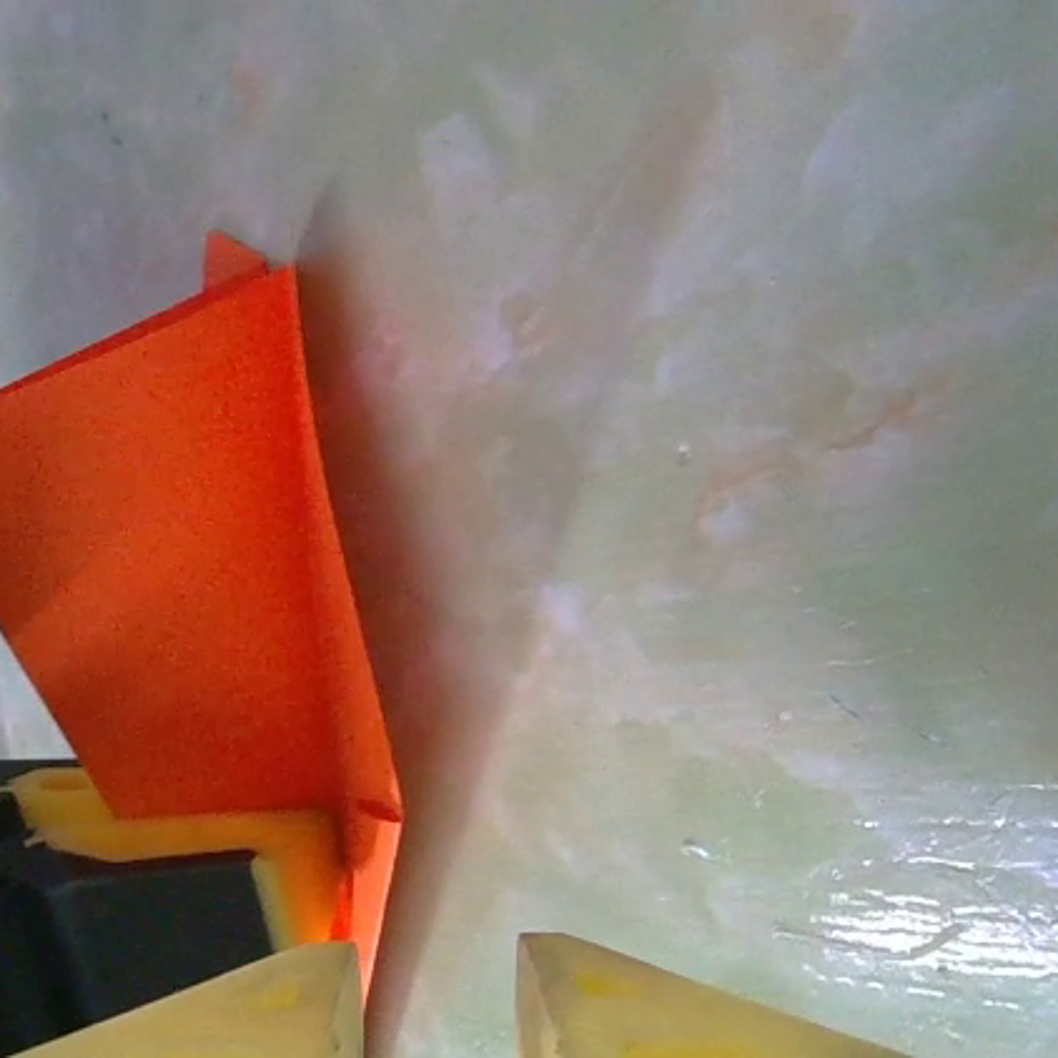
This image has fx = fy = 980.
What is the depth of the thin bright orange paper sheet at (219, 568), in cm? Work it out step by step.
Physical size ≈ 10.2 cm
Edges: (86, 351), (392, 852)
Size in pixels = √((392 - 86)² + (852 - 351)²) = 587 px
Distance = focal length × physical size / size in pixels = 980 × 10.2 / 587 = 17.0 cm
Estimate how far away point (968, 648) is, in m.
0.104
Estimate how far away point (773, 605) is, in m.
0.120
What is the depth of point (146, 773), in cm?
17.7
